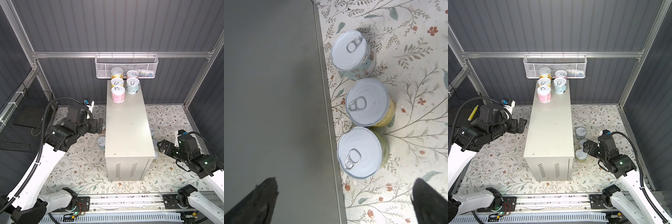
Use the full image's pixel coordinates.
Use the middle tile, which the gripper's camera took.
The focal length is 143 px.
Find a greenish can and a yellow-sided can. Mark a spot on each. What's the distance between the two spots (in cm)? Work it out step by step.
Greenish can: pixel (360, 151), depth ≈ 22.5 cm
Yellow-sided can: pixel (367, 102), depth ≈ 23.3 cm
Gap in the image plane ≈ 7.4 cm
Depth gap = 23.3 - 22.5 = 0.8 cm
Straight-line distance = sqrt(gap in the image plane^2 + depth gap^2) = sqrt(7.4^2 + 0.8^2) = 7.4 cm
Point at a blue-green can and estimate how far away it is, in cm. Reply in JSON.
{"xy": [350, 51], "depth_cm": 26.7}
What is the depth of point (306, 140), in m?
0.24
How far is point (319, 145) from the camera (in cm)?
26.8
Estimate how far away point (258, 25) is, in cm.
21.6
